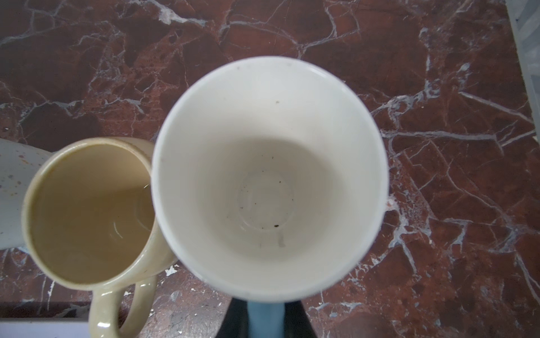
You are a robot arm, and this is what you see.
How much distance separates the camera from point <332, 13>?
Around 9.6 inches

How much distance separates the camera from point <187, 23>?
Around 9.7 inches

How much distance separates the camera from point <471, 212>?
Around 7.9 inches

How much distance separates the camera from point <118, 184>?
Around 6.3 inches

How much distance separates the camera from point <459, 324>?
Around 7.3 inches

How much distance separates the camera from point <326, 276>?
Around 2.3 inches

